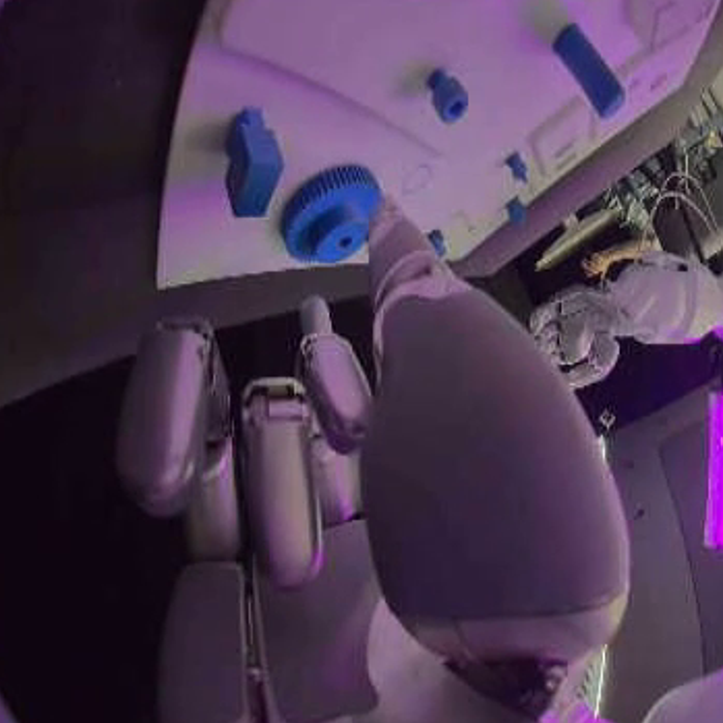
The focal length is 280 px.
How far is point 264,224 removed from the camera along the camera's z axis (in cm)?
13.8

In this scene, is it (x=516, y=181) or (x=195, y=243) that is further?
(x=516, y=181)

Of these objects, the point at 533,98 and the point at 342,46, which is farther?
the point at 533,98

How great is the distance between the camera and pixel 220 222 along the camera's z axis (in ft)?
0.394

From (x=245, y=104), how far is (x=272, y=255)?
92 millimetres

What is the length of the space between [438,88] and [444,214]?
0.502 feet

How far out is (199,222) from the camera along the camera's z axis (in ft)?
0.369

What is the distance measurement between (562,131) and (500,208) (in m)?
0.123

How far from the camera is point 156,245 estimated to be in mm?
115

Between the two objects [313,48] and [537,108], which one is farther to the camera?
[537,108]

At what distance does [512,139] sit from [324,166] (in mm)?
149

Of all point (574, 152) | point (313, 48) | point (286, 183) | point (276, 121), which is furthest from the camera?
point (574, 152)

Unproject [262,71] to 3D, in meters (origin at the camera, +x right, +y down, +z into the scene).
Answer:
(-0.035, -0.075, 0.070)

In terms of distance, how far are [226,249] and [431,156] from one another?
0.419 feet

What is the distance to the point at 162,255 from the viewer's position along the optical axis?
11.3 cm

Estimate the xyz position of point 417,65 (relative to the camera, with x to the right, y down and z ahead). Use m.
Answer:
(0.020, -0.096, 0.087)

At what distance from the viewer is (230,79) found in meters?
0.067

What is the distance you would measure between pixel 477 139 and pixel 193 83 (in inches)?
6.45

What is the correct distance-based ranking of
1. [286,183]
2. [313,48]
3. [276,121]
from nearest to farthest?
1. [313,48]
2. [276,121]
3. [286,183]

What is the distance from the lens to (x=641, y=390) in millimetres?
1720

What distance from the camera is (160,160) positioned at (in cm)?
8.4

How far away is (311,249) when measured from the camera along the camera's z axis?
14.7 centimetres

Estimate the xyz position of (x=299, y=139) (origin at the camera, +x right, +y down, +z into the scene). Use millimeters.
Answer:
(-28, -73, 102)
